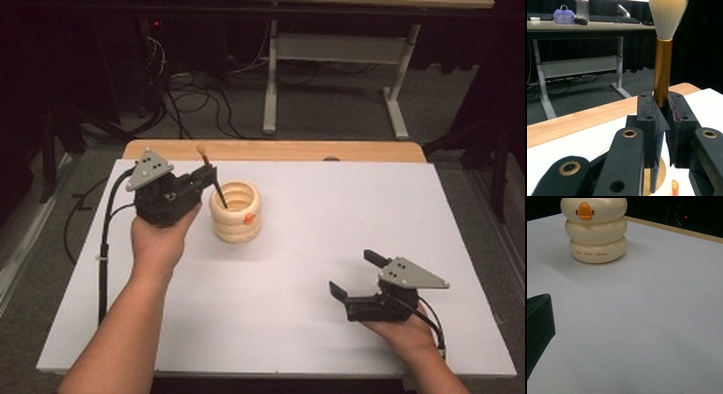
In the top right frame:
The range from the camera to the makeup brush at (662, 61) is 9 cm.
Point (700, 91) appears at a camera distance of 59 cm.
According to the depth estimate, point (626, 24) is 133 cm from the camera.
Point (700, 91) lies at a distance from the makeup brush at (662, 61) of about 56 cm.
